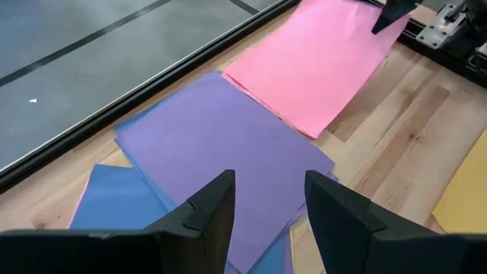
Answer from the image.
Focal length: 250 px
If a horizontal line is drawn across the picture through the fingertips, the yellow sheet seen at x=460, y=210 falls below it.
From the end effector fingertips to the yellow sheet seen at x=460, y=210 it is 44 cm.
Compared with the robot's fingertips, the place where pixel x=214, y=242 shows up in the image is lower.
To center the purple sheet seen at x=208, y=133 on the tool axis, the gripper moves 8 cm to the left and 9 cm down.
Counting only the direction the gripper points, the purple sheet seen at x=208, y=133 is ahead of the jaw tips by 32 cm.
